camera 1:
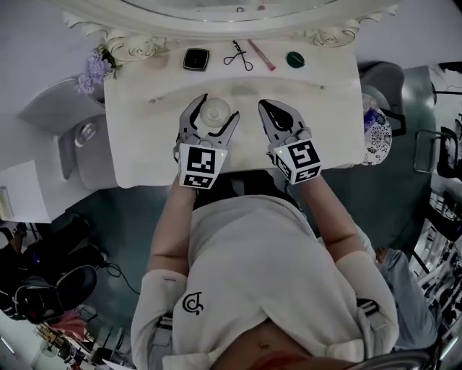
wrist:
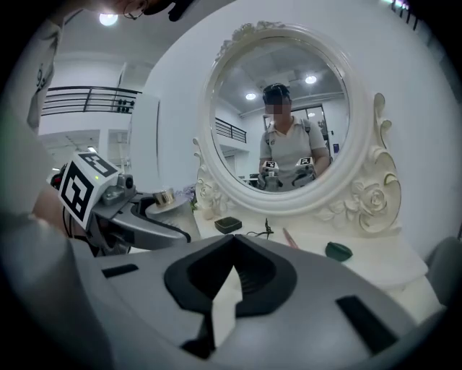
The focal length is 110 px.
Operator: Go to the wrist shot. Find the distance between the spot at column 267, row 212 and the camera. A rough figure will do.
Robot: Roughly 11 in
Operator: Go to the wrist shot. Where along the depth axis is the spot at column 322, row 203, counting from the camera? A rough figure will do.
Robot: Roughly 8 in
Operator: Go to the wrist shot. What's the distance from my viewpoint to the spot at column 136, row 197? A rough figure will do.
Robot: Roughly 6 in
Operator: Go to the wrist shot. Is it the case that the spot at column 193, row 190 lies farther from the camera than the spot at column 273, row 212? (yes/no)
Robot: Yes
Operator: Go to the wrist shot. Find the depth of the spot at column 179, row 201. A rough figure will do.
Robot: Roughly 5 in
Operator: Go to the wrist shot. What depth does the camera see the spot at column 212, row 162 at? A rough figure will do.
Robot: Roughly 15 in
